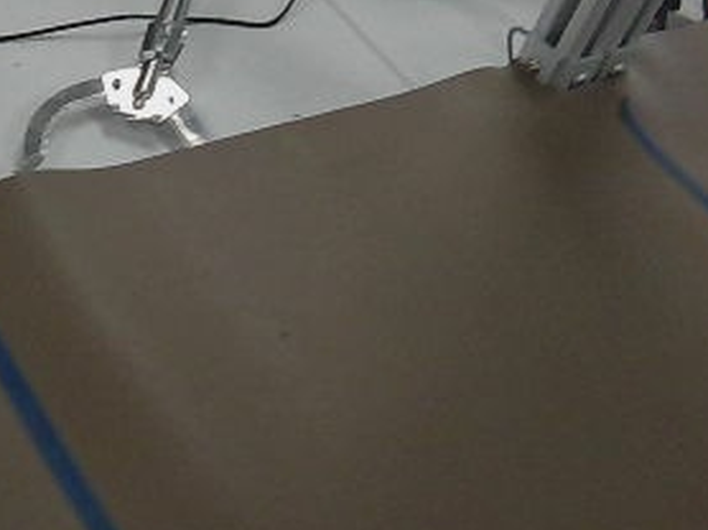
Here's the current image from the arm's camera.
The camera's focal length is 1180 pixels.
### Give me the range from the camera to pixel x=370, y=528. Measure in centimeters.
47.0 cm

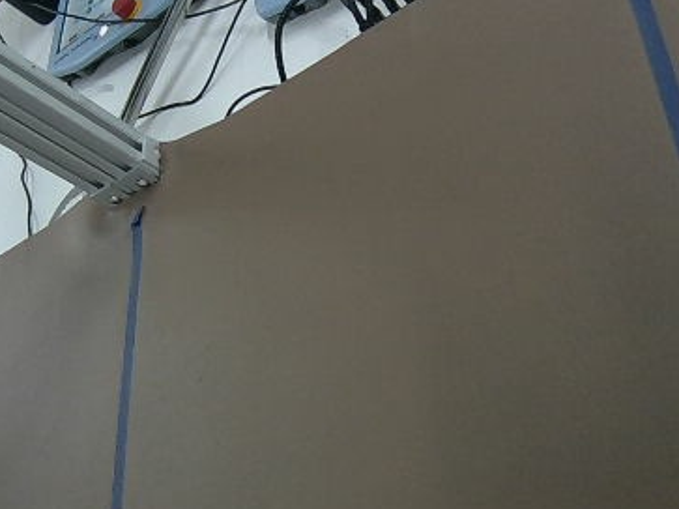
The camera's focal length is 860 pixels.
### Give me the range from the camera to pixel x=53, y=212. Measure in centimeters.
100.6 cm

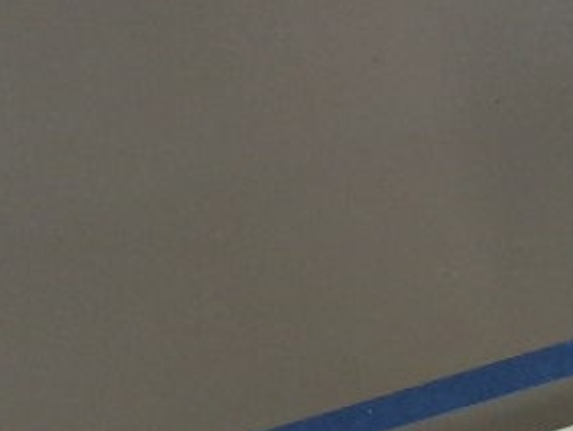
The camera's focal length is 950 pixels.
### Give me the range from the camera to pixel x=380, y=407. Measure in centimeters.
27.1 cm

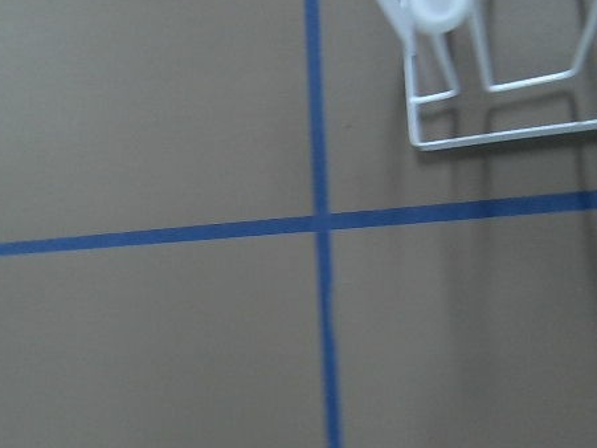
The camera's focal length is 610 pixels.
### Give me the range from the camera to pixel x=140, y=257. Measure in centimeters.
42.1 cm

